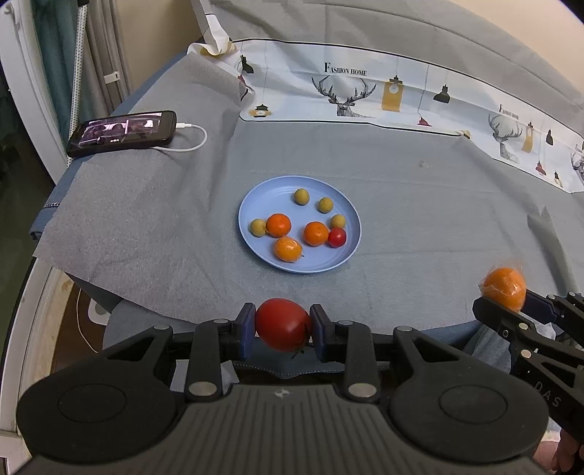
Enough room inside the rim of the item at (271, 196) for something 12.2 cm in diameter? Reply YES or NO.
YES
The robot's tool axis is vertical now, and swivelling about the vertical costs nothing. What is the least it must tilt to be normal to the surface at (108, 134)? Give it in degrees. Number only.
9
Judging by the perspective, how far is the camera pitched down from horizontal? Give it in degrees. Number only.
55
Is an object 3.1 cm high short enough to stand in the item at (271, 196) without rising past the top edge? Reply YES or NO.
NO
